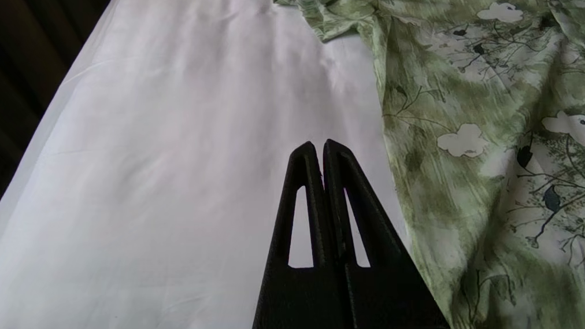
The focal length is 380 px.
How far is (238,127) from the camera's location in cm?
39.6

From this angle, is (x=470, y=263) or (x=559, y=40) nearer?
(x=470, y=263)

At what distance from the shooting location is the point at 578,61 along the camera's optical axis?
40.4cm

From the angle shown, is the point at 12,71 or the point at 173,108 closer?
the point at 173,108

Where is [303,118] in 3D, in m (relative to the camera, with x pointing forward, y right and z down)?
(0.396, 0.012, -0.048)

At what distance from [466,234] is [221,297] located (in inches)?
7.58

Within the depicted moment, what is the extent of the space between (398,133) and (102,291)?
291 mm

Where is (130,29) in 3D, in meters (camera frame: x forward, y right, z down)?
(0.514, -0.221, -0.184)

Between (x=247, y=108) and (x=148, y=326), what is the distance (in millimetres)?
232

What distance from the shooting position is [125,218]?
33.7 cm

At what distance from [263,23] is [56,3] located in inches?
44.79

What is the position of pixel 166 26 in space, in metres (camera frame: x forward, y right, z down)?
(0.523, -0.176, -0.192)

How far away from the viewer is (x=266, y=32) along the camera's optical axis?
1.674ft

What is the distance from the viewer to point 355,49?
46.5 centimetres

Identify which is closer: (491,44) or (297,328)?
(297,328)

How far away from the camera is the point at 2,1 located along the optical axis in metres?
1.00

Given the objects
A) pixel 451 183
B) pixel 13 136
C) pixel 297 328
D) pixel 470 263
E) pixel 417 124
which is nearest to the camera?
pixel 297 328

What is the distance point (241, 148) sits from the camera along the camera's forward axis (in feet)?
1.24

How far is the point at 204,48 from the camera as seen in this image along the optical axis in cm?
48.6

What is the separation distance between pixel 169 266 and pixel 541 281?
11.07 inches

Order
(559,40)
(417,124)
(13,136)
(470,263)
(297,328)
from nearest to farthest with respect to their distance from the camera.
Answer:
(297,328), (470,263), (417,124), (559,40), (13,136)

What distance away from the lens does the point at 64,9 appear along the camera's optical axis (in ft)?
4.39

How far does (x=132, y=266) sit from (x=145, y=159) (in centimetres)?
11.3
